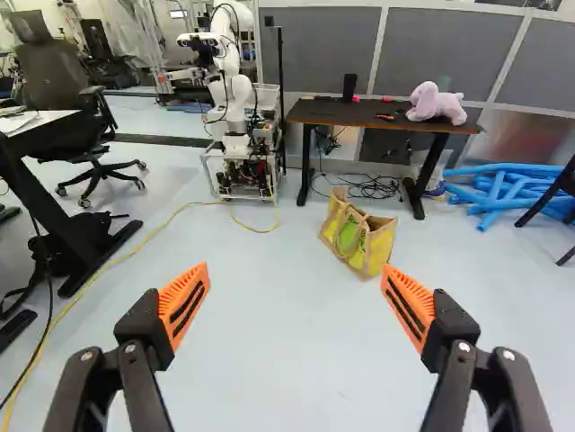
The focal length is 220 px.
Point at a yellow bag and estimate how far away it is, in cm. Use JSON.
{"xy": [377, 247], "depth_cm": 107.8}
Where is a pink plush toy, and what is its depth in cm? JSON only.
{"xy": [436, 103], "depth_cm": 114.7}
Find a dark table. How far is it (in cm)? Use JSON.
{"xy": [332, 112], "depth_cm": 133.7}
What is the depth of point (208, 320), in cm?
101.2
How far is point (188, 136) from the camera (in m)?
2.835
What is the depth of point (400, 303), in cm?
15.0
